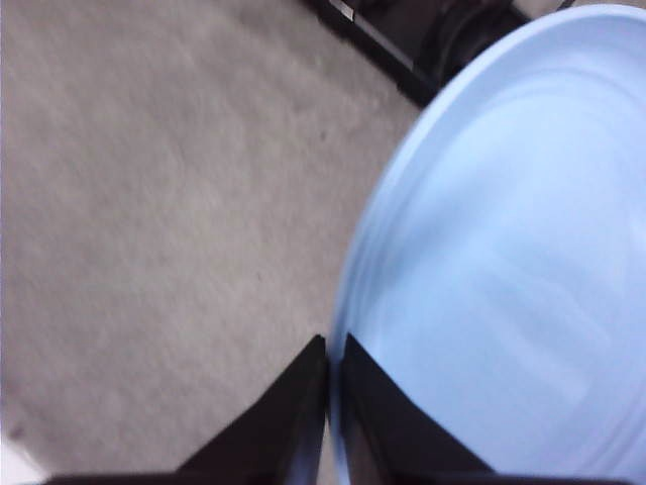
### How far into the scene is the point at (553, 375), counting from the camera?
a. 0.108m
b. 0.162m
b.

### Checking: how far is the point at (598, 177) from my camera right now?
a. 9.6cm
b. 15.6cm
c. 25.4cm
b.

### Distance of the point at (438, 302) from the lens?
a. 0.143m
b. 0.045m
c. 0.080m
a.

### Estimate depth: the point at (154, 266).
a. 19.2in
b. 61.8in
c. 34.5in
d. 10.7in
d.

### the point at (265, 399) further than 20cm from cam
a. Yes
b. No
b.

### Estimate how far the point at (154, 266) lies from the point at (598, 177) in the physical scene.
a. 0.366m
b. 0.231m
b.

